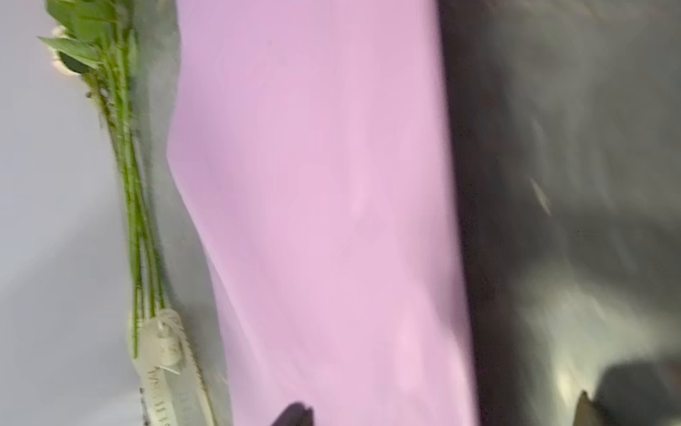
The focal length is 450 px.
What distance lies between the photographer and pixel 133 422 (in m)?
0.85

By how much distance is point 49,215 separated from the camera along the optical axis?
2.480 feet

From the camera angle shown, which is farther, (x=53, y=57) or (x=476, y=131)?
(x=53, y=57)

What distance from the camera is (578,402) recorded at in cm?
9.1

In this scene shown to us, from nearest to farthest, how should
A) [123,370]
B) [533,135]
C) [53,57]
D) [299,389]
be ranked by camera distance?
1. [533,135]
2. [299,389]
3. [53,57]
4. [123,370]

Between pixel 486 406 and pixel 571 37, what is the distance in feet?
0.30

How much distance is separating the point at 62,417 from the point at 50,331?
129 millimetres

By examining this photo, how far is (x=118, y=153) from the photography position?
62.4 centimetres

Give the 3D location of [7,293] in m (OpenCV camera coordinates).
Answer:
(-0.445, 0.099, 0.754)

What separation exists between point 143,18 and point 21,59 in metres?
0.38

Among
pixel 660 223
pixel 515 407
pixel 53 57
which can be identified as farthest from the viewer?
pixel 53 57

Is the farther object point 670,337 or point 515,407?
point 515,407

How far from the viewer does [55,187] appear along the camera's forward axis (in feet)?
2.47

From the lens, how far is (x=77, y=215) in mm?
769

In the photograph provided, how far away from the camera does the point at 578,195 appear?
0.08 meters

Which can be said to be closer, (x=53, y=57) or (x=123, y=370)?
(x=53, y=57)

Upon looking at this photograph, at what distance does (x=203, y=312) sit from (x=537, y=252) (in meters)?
0.35

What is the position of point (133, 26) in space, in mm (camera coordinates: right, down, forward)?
(-190, -170, 469)

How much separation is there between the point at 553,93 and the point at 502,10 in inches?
0.84

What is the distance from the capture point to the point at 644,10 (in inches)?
2.56

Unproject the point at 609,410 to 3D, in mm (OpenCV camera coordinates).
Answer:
(57, 39, 87)

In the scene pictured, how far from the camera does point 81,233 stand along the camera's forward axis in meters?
0.78

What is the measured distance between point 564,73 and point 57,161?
2.621ft
